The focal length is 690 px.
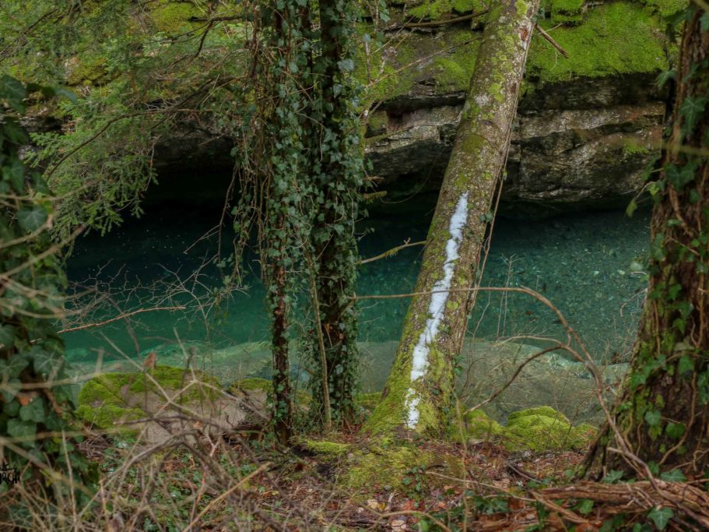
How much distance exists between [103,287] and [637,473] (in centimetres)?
1175

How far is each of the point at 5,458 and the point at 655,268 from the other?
2757 mm

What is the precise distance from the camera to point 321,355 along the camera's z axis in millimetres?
5979

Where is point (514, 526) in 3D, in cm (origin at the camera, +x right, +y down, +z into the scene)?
(67, 110, 291)

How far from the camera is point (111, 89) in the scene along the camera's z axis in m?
6.66

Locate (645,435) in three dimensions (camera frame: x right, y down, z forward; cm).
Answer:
(118, 69, 279)

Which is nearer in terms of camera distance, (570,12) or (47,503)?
(47,503)

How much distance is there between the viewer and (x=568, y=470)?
3232 millimetres

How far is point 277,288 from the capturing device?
5367 mm

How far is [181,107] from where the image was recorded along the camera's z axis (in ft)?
18.5

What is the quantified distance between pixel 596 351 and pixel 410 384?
209 inches

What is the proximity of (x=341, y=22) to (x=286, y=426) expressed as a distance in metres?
3.26

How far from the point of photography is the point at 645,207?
13.1 m

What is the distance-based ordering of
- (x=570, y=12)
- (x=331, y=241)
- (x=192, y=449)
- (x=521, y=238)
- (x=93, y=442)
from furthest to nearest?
(x=521, y=238) → (x=570, y=12) → (x=331, y=241) → (x=93, y=442) → (x=192, y=449)

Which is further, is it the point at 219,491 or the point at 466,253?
the point at 466,253

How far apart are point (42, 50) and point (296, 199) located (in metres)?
2.92

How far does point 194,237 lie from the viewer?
14.4 meters

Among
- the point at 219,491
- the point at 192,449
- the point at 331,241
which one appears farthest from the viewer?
the point at 331,241

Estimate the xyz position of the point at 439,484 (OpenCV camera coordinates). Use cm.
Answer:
(53, 136, 429)

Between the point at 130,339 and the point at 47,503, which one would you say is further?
the point at 130,339

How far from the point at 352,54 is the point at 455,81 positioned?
5301 mm

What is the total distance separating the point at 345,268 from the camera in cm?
584

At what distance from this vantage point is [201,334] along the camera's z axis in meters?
10.8
